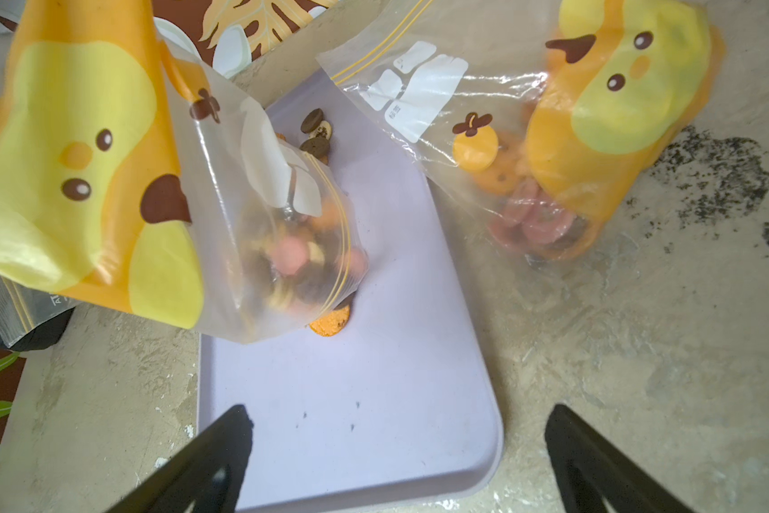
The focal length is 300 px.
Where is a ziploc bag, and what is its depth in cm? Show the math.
Position in the image: (145, 205)
Opposite edges: (133, 313), (198, 60)
Apparent size = √((198 − 133)² + (313 − 60)²) = 261 px
Physical size ≈ 9.5 cm
Distance from the camera = focal length × physical size / apparent size = 300 × 9.5 / 261 = 10.9 cm
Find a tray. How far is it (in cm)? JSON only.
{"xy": [373, 405], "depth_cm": 21.7}
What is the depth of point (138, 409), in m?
0.352
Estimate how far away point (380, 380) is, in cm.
22.0
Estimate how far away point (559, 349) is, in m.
0.178
